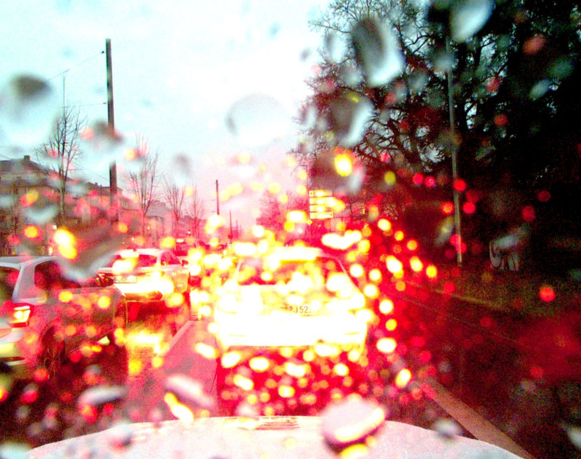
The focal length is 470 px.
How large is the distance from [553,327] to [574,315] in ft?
1.71

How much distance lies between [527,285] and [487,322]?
95cm

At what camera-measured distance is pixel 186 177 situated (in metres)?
34.0

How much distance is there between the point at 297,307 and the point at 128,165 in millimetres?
20376

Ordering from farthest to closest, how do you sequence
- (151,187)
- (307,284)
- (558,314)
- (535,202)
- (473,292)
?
(151,187)
(473,292)
(535,202)
(558,314)
(307,284)

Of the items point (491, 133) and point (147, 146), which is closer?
point (491, 133)

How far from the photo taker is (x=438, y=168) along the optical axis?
591 inches

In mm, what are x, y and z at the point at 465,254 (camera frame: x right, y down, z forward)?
(5214, 758, 14498)

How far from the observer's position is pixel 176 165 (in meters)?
34.0

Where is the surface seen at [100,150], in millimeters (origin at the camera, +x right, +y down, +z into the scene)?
(-6021, -2461, 14251)

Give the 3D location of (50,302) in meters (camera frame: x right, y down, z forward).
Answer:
(-2.65, 0.79, 4.90)

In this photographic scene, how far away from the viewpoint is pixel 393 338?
4.89m

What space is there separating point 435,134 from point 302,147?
15.2 m

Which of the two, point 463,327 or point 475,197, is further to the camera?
point 475,197

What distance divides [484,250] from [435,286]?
8.79ft

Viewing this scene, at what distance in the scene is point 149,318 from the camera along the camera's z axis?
405 inches

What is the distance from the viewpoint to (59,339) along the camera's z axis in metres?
5.01

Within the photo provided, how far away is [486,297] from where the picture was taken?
973 centimetres

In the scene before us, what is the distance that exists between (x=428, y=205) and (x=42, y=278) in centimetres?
1323

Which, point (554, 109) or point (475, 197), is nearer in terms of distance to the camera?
point (554, 109)

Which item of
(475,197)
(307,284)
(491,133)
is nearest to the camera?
(307,284)

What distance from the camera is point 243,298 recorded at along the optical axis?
5.04 metres

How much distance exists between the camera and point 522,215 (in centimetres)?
1357
